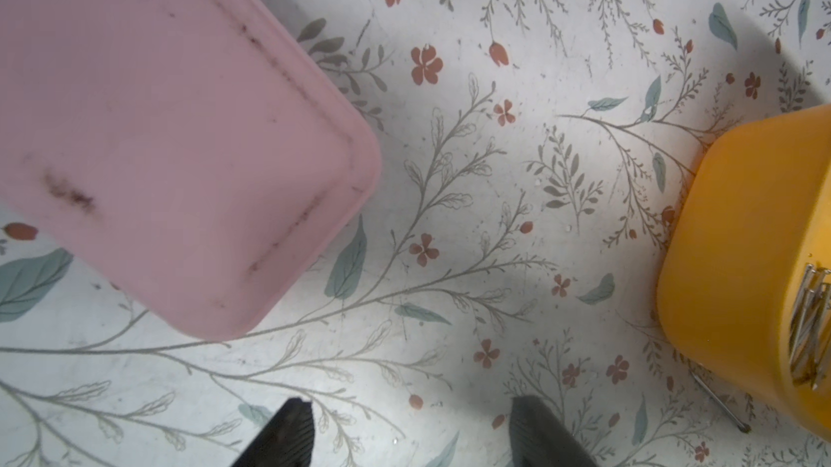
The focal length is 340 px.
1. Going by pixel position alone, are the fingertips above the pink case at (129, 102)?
no
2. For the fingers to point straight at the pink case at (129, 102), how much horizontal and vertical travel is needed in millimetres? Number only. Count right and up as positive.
[-78, +74]
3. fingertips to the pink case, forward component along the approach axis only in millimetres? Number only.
37
